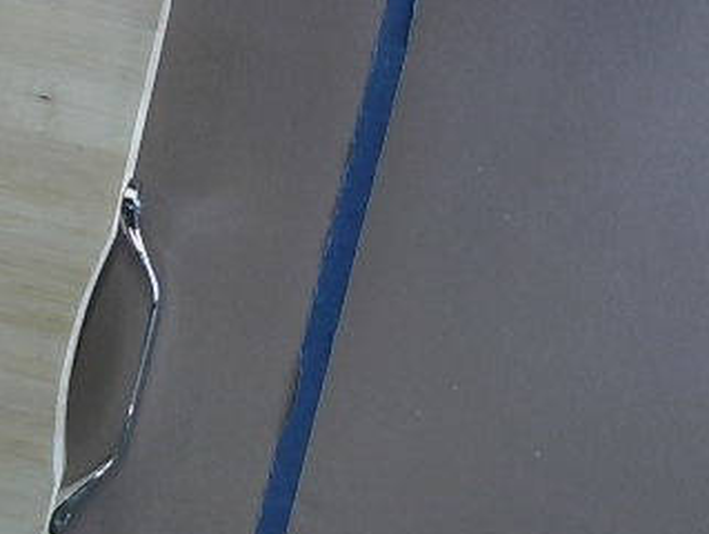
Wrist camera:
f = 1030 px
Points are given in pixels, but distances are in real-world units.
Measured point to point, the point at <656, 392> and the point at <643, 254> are 47 mm apart.
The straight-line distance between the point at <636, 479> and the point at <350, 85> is 163 mm.
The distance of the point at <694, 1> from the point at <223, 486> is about 222 mm.
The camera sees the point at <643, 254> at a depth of 347 mm.
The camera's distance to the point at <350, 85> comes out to 331 mm.
